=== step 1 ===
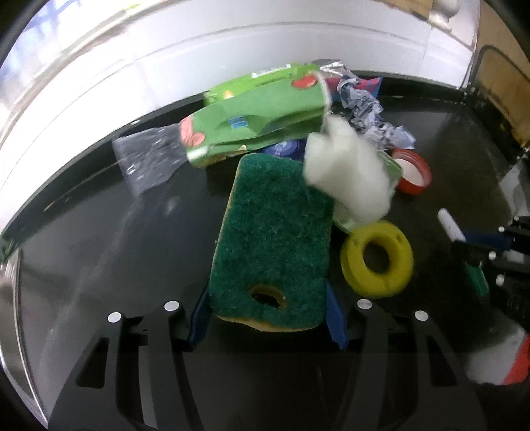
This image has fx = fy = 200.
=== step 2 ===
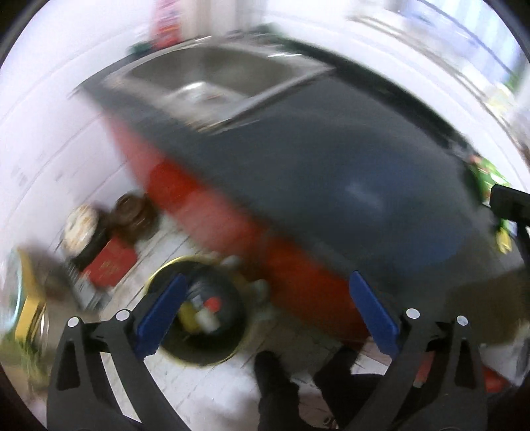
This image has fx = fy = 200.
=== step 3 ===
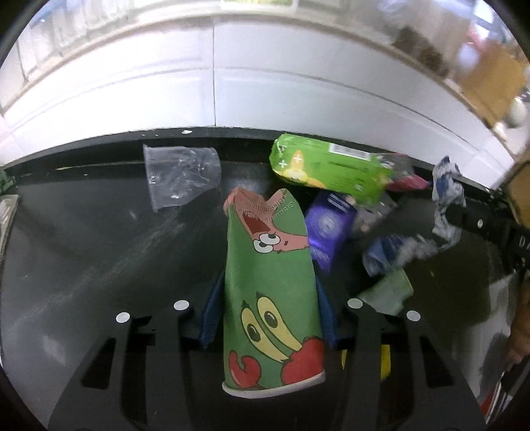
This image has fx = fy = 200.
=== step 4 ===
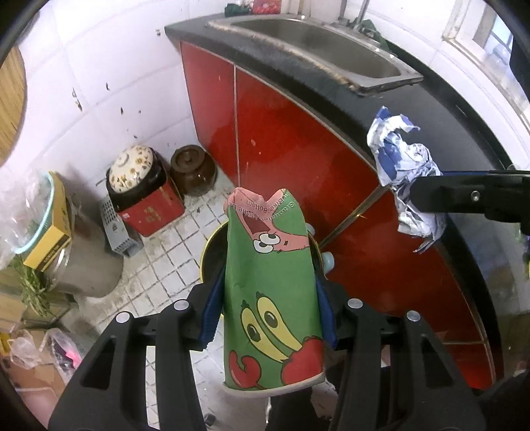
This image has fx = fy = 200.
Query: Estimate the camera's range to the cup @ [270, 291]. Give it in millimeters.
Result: 92
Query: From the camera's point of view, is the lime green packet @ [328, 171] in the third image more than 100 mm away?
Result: yes
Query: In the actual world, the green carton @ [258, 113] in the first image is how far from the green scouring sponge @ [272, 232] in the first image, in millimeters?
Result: 94
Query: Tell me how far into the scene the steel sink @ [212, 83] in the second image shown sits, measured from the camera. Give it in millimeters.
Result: 556
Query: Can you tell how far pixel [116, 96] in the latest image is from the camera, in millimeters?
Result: 481
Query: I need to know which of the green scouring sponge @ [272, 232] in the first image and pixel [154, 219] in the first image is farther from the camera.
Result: pixel [154, 219] in the first image
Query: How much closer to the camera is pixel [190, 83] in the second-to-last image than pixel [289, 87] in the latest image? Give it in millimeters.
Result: 88
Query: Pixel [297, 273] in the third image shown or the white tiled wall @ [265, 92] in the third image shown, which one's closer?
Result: pixel [297, 273] in the third image shown
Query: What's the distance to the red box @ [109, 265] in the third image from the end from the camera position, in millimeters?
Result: 660
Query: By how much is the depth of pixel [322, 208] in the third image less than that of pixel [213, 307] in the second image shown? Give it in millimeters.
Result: 336
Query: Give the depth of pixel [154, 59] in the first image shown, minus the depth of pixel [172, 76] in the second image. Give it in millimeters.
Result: -335
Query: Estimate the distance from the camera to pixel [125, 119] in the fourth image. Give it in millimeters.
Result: 587
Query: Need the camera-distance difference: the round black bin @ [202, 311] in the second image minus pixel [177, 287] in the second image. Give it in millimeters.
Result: 423
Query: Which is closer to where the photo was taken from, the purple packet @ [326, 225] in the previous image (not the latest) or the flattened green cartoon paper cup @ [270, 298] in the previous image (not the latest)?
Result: flattened green cartoon paper cup
